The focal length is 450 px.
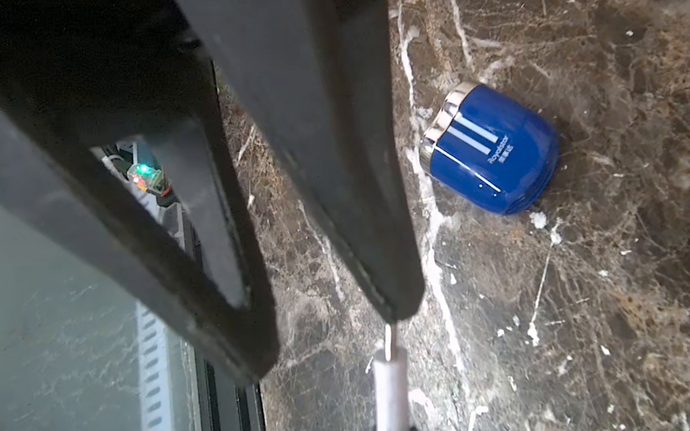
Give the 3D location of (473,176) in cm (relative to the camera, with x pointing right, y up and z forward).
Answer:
(6.9, 1.9, 22.8)

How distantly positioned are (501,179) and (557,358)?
0.289 ft

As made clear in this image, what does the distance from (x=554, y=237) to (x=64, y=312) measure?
496 mm

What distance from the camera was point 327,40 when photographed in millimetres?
66

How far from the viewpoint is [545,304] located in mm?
220

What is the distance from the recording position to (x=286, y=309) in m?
0.326

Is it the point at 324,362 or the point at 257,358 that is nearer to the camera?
the point at 257,358

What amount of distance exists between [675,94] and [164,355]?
0.399m

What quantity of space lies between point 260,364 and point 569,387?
0.563 feet

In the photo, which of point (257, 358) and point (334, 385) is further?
point (334, 385)

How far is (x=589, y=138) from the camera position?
224 millimetres

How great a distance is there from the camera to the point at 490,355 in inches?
9.13

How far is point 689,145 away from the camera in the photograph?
0.195 meters

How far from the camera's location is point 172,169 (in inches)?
4.77

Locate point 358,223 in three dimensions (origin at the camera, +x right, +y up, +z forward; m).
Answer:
(0.003, -0.001, 0.076)

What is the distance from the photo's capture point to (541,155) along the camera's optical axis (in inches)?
8.39

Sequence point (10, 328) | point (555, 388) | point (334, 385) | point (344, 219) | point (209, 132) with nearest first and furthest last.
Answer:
point (344, 219) → point (209, 132) → point (555, 388) → point (334, 385) → point (10, 328)
